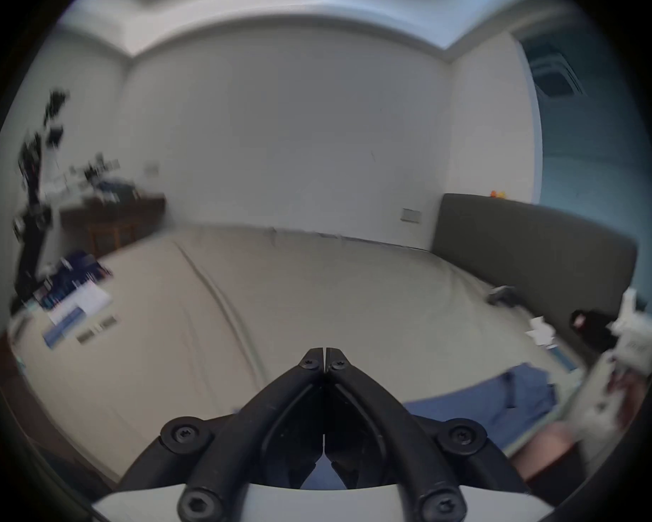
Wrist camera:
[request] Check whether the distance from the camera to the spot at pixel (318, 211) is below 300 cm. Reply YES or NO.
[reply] YES.
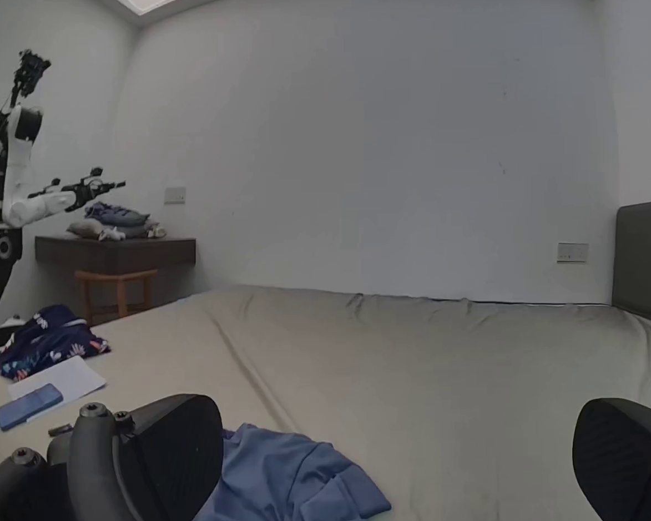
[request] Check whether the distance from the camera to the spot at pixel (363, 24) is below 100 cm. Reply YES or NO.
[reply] NO.
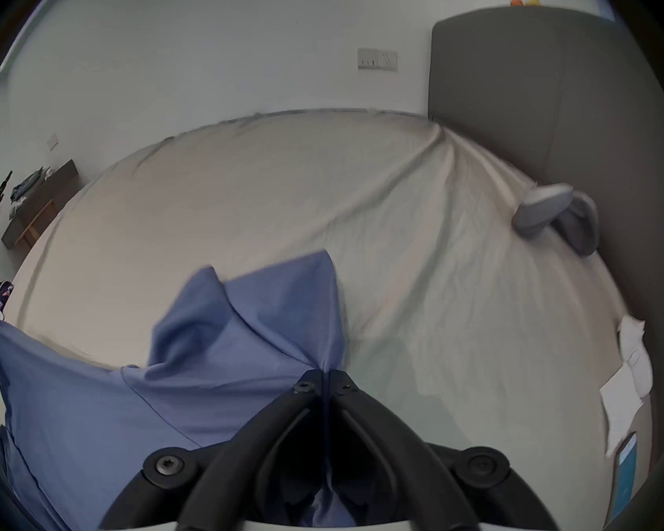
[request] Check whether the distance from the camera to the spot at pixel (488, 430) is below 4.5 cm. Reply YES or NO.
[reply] NO.
